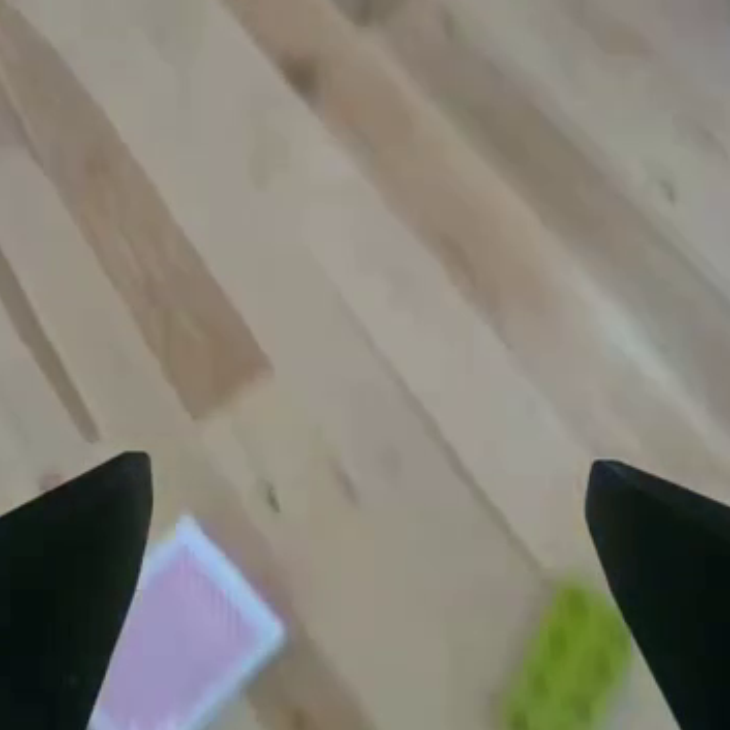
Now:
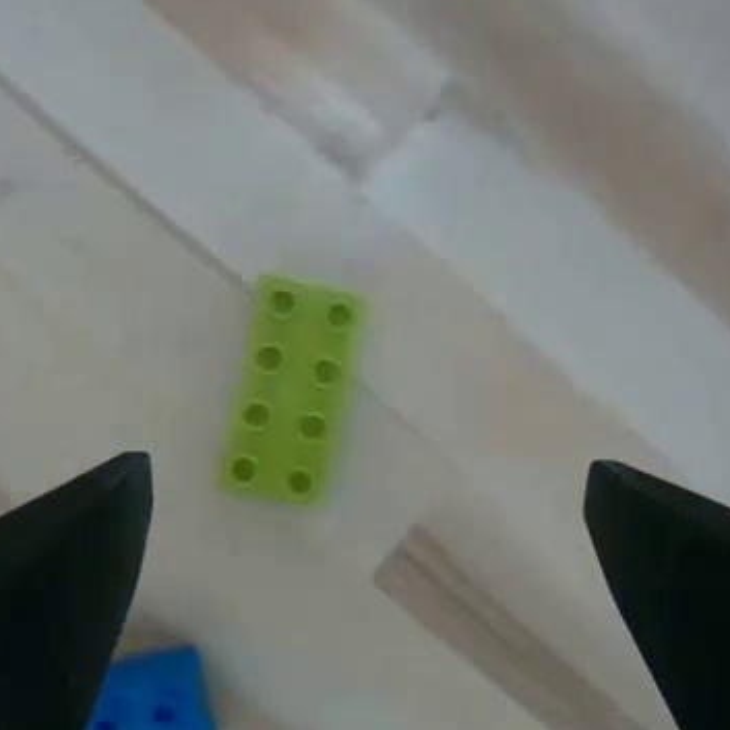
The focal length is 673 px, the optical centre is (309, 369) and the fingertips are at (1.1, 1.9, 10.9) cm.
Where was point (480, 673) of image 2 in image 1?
out of view
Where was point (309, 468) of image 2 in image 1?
out of view
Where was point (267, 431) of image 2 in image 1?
[546, 699]
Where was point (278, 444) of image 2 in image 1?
[550, 714]
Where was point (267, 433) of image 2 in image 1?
[545, 701]
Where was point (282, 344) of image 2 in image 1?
[569, 636]
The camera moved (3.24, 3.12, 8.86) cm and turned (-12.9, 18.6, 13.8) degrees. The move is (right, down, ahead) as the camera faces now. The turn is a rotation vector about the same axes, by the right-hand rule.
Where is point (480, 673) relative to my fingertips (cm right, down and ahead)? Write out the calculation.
Match in image 1: out of view, so can't triangulate
Estimated depth ≈ 21.1 cm
Right of the camera = (x - centre x) · depth / focal length = (480 - 309) · 21.1 / 673 = 5.4 cm
Down from the camera = (y - centre y) · depth / focal length = (673 - 369) · 21.1 / 673 = 9.5 cm
From the fingertips = (right, down, depth) - fingertips = (5.4, 9.5, 21.1) - (1.1, 1.9, 10.9) = (4.3, 7.6, 10.2) cm
Between the fingers? no
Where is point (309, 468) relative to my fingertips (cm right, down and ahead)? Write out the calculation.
Match in image 1: out of view, so can't triangulate
Estimated depth ≈ 19.8 cm
Right of the camera = (x - centre x) · depth / focal length = (309 - 309) · 19.8 / 673 = 0.0 cm
Down from the camera = (y - centre y) · depth / focal length = (468 - 369) · 19.8 / 673 = 2.9 cm
From the fingertips = (right, down, depth) - fingertips = (0.0, 2.9, 19.8) - (1.1, 1.9, 10.9) = (-1.1, 1.0, 8.9) cm
Between the fingers? no
